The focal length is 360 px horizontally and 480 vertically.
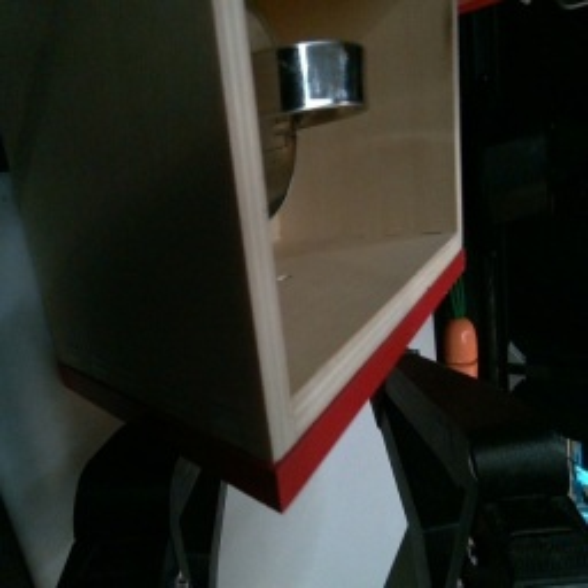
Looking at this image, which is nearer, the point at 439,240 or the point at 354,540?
the point at 439,240

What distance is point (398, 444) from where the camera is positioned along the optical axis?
0.379 ft

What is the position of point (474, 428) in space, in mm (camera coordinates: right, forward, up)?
(39, 76, -21)

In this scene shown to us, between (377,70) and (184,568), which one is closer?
(184,568)

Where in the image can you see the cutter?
[320, 74]

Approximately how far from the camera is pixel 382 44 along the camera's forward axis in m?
0.119

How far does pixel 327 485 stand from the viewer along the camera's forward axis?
0.237 metres

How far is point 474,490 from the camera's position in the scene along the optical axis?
0.073m

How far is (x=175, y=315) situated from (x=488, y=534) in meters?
0.068

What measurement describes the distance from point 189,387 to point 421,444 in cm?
7.9

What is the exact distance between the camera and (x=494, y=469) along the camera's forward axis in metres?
0.072

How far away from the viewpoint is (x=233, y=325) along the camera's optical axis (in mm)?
58

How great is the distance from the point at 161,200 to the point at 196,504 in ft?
0.243

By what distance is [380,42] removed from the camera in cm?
12.0

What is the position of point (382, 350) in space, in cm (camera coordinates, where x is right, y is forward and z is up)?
(2.2, 8.8, -1.0)

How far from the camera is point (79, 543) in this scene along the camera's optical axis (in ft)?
0.227

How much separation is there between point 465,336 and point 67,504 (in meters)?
0.377

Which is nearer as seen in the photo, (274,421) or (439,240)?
(274,421)
